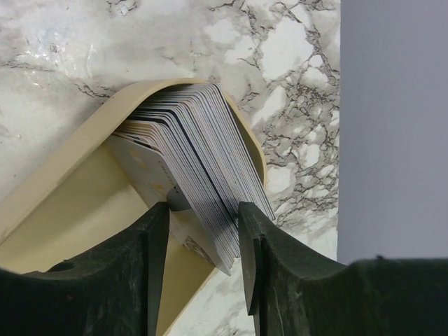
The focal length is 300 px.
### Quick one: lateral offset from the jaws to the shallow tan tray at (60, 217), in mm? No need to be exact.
75mm to the left

